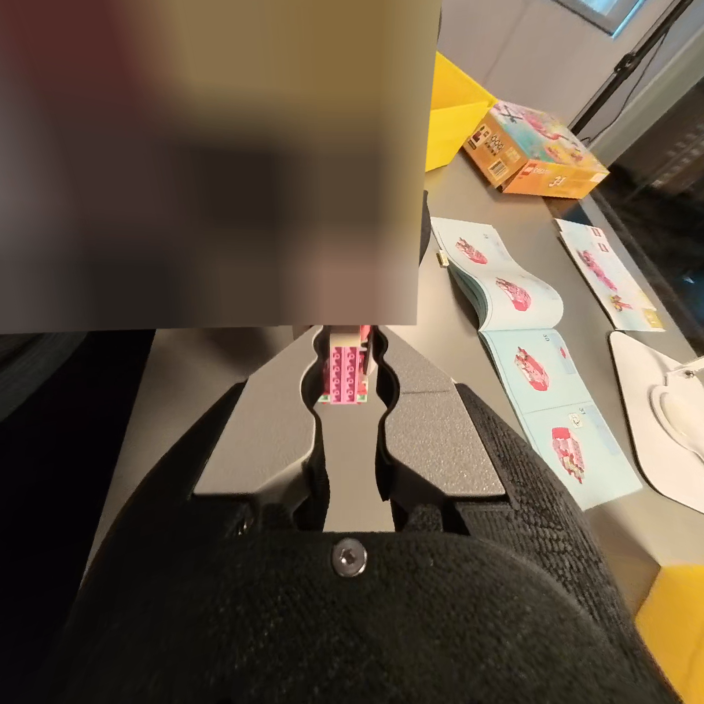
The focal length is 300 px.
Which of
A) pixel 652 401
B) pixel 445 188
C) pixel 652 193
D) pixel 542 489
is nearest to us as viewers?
pixel 542 489

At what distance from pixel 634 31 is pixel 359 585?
4123mm

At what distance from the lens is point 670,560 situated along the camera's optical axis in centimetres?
28.1

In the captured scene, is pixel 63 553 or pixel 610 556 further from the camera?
pixel 610 556

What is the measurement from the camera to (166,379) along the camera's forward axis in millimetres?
220

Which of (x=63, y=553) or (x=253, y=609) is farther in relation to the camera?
(x=63, y=553)

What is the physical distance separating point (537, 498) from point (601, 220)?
80.3 cm

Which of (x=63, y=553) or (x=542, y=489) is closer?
(x=542, y=489)

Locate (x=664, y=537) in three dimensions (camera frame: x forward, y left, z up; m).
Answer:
(0.292, -0.308, -0.183)

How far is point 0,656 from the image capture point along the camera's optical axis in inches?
7.30

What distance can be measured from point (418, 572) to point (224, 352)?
0.229 meters

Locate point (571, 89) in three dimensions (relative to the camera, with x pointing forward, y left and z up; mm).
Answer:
(2655, -1970, 2362)

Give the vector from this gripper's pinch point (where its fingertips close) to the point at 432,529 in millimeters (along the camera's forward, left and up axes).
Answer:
(-96, -16, -48)

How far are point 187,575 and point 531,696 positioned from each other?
0.051m

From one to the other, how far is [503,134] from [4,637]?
2.621 feet

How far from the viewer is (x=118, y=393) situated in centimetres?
28.3

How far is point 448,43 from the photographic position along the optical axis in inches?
92.52

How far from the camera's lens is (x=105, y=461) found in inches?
9.80

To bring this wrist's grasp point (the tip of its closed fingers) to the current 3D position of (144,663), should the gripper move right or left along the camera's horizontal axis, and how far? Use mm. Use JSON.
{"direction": "left", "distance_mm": 27}

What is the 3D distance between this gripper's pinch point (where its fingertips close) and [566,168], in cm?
62.4

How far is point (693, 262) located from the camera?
2.711m

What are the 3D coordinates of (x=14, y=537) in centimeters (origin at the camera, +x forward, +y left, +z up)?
(20.8, 23.8, -13.0)

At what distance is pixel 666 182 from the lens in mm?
2813

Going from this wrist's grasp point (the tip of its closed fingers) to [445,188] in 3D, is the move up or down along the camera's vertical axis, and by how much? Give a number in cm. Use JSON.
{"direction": "up", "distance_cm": 25.4}

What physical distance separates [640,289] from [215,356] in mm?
688

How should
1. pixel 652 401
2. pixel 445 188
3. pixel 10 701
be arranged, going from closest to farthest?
pixel 10 701
pixel 652 401
pixel 445 188

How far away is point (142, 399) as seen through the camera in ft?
0.685
